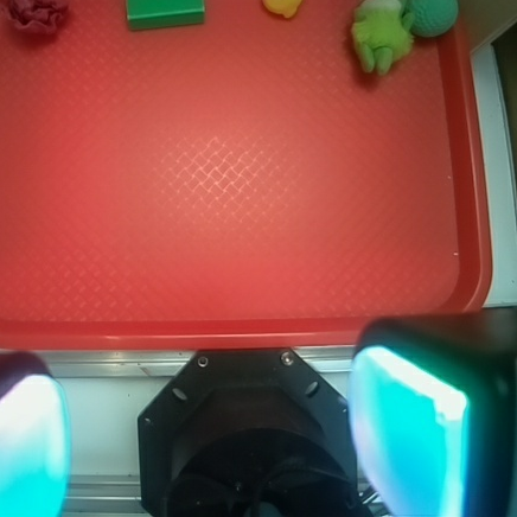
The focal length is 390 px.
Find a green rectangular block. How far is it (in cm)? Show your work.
Pixel: (166, 4)
Edge pixels: (126, 10), (204, 2)
Apparent span = √((204 - 126)² + (10 - 2)²) = 78 px
Real span ≈ 6.1 cm
Depth = focal length × real span / apparent span = 390 × 6.1 / 78 = 30.5 cm
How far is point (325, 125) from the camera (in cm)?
30.5
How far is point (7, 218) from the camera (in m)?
0.30
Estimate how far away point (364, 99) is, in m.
0.31
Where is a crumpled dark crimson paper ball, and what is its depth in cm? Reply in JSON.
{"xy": [31, 1], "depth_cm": 28.6}
